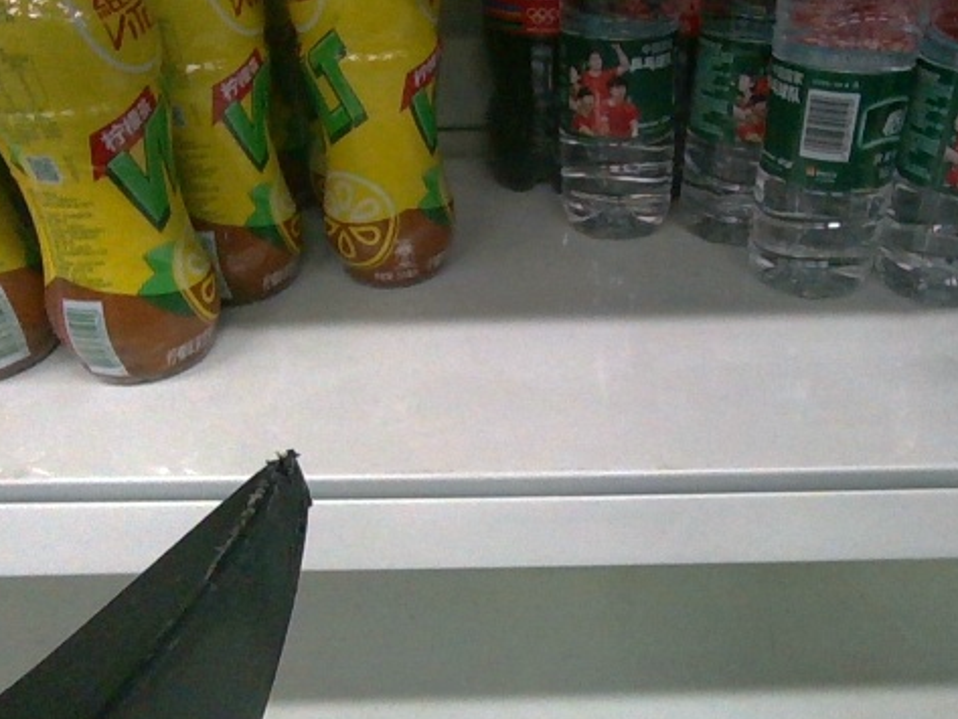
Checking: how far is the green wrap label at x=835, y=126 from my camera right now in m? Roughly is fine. 0.36
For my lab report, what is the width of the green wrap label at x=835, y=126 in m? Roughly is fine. 0.06
